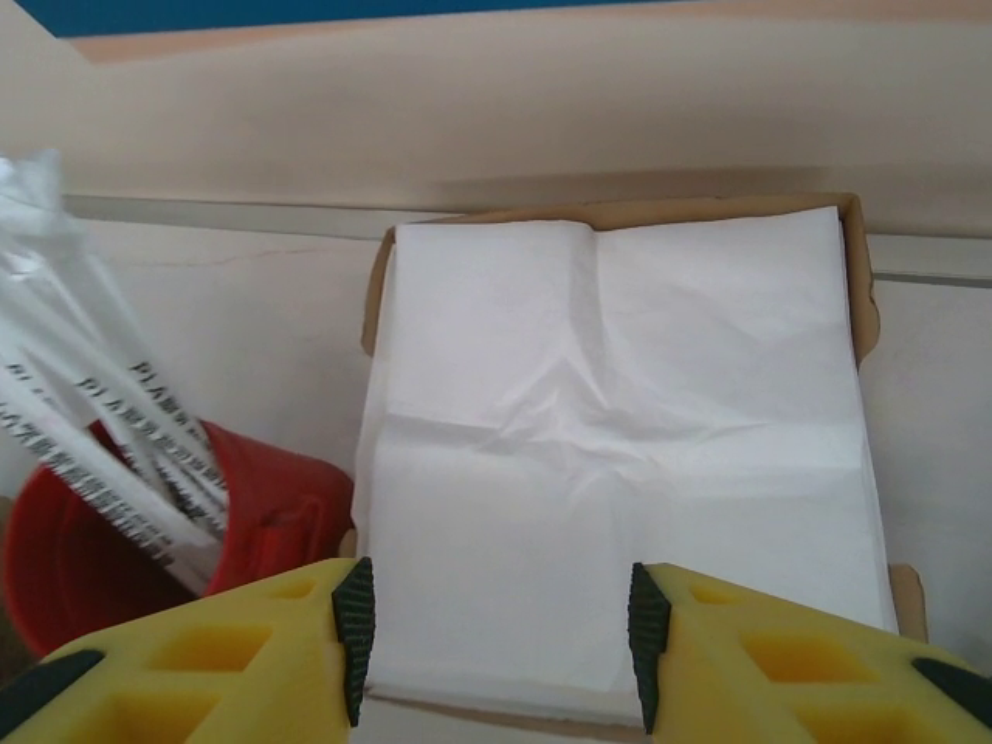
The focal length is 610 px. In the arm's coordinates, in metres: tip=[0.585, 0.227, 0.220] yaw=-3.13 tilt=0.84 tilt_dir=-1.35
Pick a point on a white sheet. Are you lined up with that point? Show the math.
White sheet: at (594, 403)
Going straight down, the gripper lands at: (590, 592)
Error right in the picture ~ 0.005 m
Error up in the picture ~ 0.076 m
Picture right, in the arm's axes = (cos(yaw), sin(yaw)) = (cos(-3.13), sin(-3.13)) = (-1.000, -0.012)
Picture up, in the arm's axes = (-sin(yaw), cos(yaw)) = (0.012, -1.000)
Move = error right * picture right + error up * picture up = 0.005 * (-1.000, -0.012) + 0.076 * (0.012, -1.000) = (-0.004, -0.076) m
New position = tip + move = (0.585, 0.227) + (-0.004, -0.076) = (0.581, 0.151) m
Distance to move = sqrt((-0.004)**2 + (-0.076)**2) = 0.076 m
Lined up (within 0.02 m)? 0.076 >= 0.02, so no
